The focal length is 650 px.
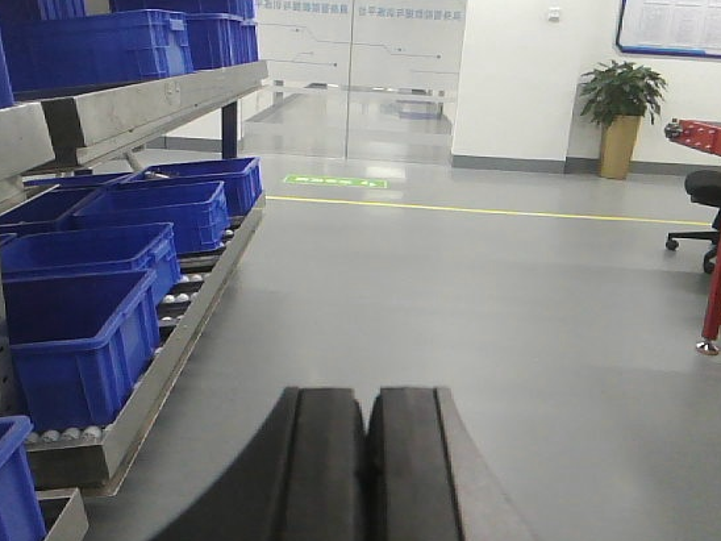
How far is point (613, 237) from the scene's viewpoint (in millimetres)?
3713

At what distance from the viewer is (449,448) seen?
0.324ft

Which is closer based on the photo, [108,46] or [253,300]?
[108,46]

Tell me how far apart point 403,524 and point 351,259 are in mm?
3048

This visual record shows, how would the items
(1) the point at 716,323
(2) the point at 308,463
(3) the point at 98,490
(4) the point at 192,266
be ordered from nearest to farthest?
(2) the point at 308,463 < (3) the point at 98,490 < (4) the point at 192,266 < (1) the point at 716,323

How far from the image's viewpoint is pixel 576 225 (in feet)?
12.921

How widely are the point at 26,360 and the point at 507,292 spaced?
208.7 cm

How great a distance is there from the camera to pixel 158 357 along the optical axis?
1.322 meters

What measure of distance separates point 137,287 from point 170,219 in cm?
75.2

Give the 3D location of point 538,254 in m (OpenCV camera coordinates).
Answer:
(0.917, -0.082, 3.345)

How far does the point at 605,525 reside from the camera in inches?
58.32

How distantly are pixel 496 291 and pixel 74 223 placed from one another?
66.75 inches

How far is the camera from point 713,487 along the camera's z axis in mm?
1626

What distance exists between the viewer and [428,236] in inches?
140.50

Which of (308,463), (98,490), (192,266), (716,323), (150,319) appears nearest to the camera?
(308,463)

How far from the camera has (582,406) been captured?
1954 millimetres

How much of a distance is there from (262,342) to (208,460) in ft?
2.160

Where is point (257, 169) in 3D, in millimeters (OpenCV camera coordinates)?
(-427, -421, 2675)

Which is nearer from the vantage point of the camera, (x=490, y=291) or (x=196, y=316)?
(x=196, y=316)

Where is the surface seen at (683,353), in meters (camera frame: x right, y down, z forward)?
(1.145, 0.293, 2.339)

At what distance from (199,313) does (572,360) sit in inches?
50.74

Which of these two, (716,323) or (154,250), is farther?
(716,323)

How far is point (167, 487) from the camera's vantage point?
152.2 cm
